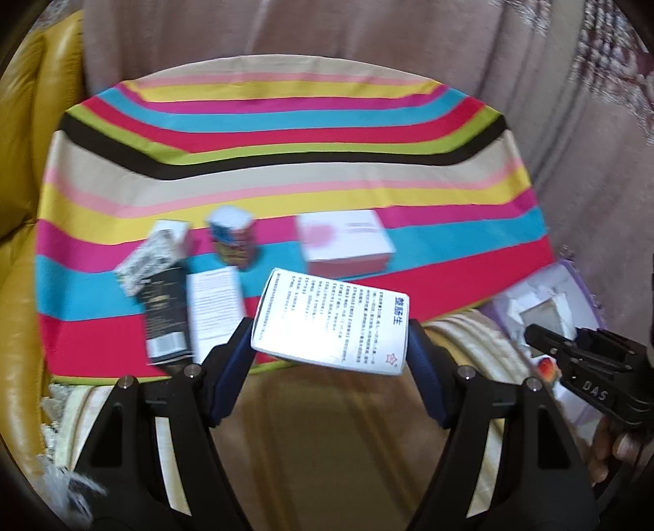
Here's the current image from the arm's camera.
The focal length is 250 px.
The small colourful carton at pixel [232, 239] — depth?
Answer: 215 mm
The long black box at pixel [165, 314] — depth?
Answer: 166 mm
The spot at pixel [436, 302] — depth?
Answer: 264 mm
The spot at pixel [198, 166] — depth?
Answer: 359 mm
The striped cloth at pixel [285, 163] — depth?
Answer: 393 mm
The spot at pixel [298, 160] — depth?
Answer: 403 mm
Find out if the white printed carton at pixel [333, 324] is farther than 130 mm from the camera
Answer yes or no.
Answer: no
